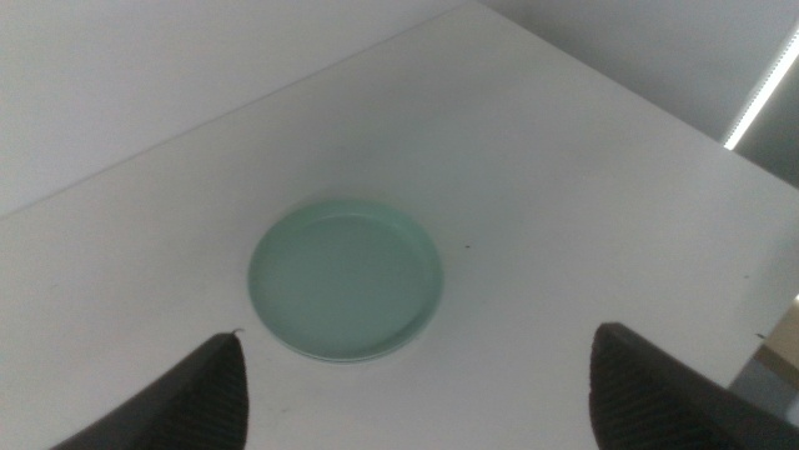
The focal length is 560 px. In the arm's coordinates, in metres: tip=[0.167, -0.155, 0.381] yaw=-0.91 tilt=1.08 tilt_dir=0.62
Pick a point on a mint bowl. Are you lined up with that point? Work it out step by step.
Mint bowl: pixel (346, 281)
Where the gripper would land, going straight down: below the picture
Offset right in the picture ≈ -0.037 m
Offset up in the picture ≈ 0.260 m
Picture right, in the arm's axes = (cos(yaw), sin(yaw)) = (cos(-0.91), sin(-0.91)) = (0.614, -0.790)
Picture up, in the arm's axes = (-sin(yaw), cos(yaw)) = (0.790, 0.614)
Move = offset right · picture right + offset up · picture up = -0.037 · (0.614, -0.790) + 0.260 · (0.790, 0.614) = (0.183, 0.189) m
Target = tip + move = (0.167, -0.155) + (0.183, 0.189) = (0.350, 0.034) m
Length of the move = √(0.183² + 0.189²) = 0.263 m
Lined up (within 0.02 m)? 0.263 ≥ 0.02, so no
